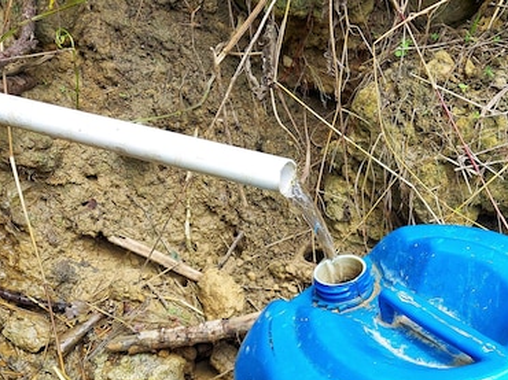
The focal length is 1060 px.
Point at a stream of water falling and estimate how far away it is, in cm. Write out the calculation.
Position in the image: (313, 218)
Edges: (293, 184), (334, 257)
Apparent size = √((334 − 293)² + (257 − 184)²) = 84 px
Real size ≈ 8.2 cm
Distance = focal length × real size ÷ apparent size = 1060 × 8.2 ÷ 84 = 103.5 cm
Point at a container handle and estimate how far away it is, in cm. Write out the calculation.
Position in the image: (440, 324)
Edges: (379, 295), (505, 358)
Apparent size = √((505 − 379)² + (358 − 295)²) = 141 px
Real size ≈ 12.4 cm
Distance = focal length × real size ÷ apparent size = 1060 × 12.4 ÷ 141 = 93.2 cm
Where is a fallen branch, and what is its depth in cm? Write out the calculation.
Position in the image: (183, 335)
Edges: (106, 349), (254, 321)
Apparent size = √((254 − 106)² + (349 − 321)²) = 151 px
Real size ≈ 18.5 cm
Distance = focal length × real size ÷ apparent size = 1060 × 18.5 ÷ 151 = 129.9 cm
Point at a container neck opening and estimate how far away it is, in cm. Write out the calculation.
Position in the image: (342, 281)
Edges: (315, 288), (371, 275)
Apparent size = √((371 − 315)² + (288 − 275)²) = 57 px
Real size ≈ 5.4 cm
Distance = focal length × real size ÷ apparent size = 1060 × 5.4 ÷ 57 = 100.4 cm
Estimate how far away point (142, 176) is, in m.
1.355
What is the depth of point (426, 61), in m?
1.311
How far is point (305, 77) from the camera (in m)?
1.402
